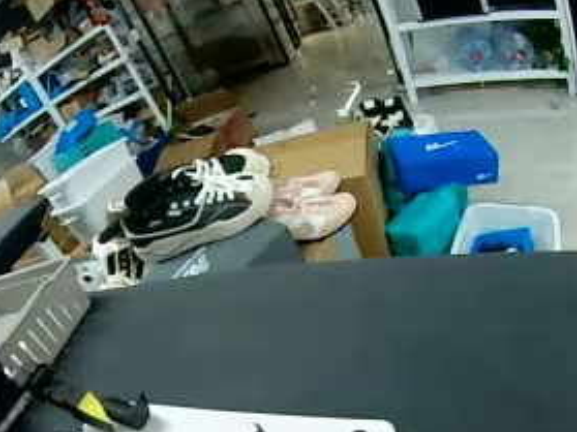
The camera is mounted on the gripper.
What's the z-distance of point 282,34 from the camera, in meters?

Looks like 5.111m.

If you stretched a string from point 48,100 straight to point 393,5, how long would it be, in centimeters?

They're about 312.4cm apart.

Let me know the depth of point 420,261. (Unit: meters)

0.403m.

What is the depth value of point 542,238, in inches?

47.0in or so.

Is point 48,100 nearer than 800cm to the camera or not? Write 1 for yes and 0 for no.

1

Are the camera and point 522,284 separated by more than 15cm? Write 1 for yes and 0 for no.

1

